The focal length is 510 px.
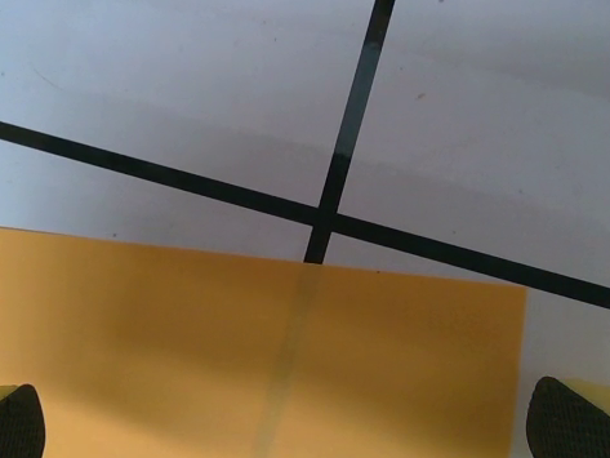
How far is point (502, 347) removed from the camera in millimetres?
104

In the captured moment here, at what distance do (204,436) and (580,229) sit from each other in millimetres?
88

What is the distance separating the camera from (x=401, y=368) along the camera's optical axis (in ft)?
0.346

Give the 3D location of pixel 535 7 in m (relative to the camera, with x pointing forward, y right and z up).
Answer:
(0.102, 0.045, 0.044)

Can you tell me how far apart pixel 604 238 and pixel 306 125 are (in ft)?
0.204

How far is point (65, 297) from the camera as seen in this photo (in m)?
0.112

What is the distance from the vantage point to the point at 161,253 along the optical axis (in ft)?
0.359

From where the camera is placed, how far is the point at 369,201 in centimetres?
10.5

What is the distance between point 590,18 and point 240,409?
0.346 ft

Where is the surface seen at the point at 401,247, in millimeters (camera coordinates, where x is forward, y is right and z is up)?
(105, 19, -4)

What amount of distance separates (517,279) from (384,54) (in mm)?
52

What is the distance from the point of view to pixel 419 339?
0.105 meters

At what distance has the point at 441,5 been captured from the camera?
0.103 metres

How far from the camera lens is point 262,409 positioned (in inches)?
4.26

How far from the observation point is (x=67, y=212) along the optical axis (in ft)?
0.365

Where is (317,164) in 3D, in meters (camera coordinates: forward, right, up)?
(0.106, 0.003, 0.013)

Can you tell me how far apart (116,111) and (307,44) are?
0.044 metres

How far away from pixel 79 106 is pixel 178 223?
0.035m
